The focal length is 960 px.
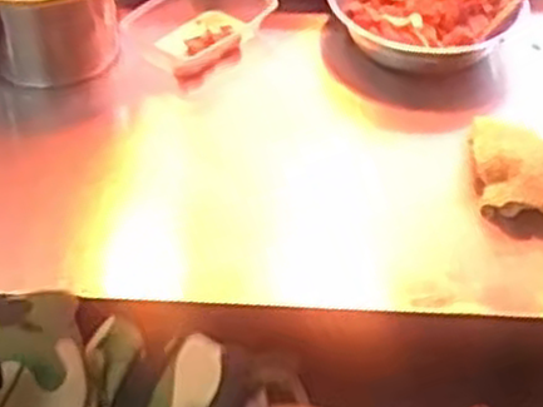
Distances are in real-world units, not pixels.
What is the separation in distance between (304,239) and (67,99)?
312 millimetres

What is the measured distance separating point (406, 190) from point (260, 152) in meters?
0.171

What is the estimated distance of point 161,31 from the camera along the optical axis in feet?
3.826

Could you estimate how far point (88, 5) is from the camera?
3.561ft

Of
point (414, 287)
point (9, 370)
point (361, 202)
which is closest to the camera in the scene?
point (9, 370)

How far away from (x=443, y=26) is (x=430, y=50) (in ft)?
0.192

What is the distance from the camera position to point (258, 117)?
110.2 cm

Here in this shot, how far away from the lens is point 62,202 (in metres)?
0.984

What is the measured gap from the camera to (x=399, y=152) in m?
1.069

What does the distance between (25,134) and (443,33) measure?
50.4cm

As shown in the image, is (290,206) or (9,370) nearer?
(9,370)

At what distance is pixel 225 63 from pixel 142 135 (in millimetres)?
142

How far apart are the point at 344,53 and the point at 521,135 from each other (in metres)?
0.307

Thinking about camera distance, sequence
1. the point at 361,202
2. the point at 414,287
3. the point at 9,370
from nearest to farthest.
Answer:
1. the point at 9,370
2. the point at 414,287
3. the point at 361,202

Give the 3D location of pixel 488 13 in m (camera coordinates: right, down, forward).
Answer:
(0.261, -0.229, 1.171)

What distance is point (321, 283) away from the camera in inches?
42.53

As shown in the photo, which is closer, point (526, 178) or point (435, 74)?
point (526, 178)

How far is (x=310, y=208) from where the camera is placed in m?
1.083

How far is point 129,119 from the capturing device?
107.6 cm

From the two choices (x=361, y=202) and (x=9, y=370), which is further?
(x=361, y=202)

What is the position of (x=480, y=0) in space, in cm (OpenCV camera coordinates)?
(25.3, -24.6, 117.7)

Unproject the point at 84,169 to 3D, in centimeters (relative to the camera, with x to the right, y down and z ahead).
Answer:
(-19.2, -3.5, 98.5)

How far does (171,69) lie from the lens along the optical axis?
3.630 ft
